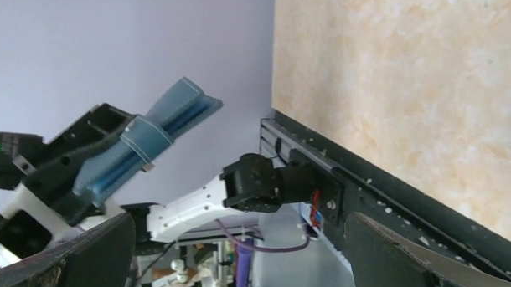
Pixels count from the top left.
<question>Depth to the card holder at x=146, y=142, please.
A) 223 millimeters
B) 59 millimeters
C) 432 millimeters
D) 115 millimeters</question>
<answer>A)</answer>
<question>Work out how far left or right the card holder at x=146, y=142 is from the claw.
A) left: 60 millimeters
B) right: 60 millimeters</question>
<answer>A)</answer>
